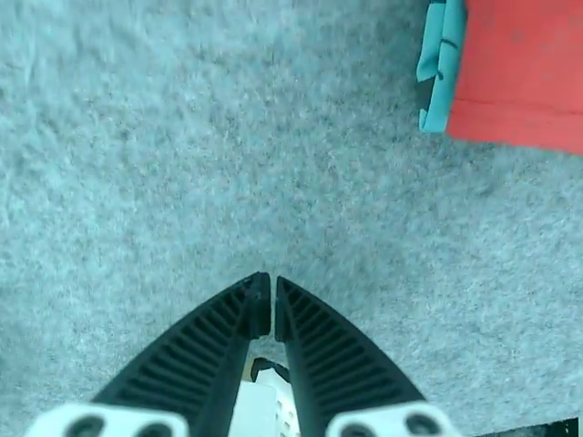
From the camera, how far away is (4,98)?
0.212 meters

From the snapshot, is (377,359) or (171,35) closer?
(377,359)

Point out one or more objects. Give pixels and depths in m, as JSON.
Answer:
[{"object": "red shirt", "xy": [519, 74], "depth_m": 0.166}]

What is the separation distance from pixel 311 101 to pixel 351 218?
0.068 meters

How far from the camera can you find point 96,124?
217 mm

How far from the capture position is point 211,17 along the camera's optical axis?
7.94 inches

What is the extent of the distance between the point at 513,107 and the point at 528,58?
19 millimetres

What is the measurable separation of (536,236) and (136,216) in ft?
0.750

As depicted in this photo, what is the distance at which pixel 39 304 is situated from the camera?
0.818ft

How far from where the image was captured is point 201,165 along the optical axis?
8.80 inches

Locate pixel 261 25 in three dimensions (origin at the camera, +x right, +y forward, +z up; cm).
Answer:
(-1.9, 20.3, 9.5)

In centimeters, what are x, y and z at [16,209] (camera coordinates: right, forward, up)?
(-15.9, 23.1, 0.5)

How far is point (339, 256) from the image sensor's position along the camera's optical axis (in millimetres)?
241

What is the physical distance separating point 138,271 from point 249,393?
9.5cm

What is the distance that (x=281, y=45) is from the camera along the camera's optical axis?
0.674 ft

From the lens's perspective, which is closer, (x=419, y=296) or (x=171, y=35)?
(x=171, y=35)

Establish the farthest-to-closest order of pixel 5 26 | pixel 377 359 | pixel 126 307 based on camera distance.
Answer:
pixel 126 307, pixel 5 26, pixel 377 359

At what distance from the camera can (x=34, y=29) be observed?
0.202 m
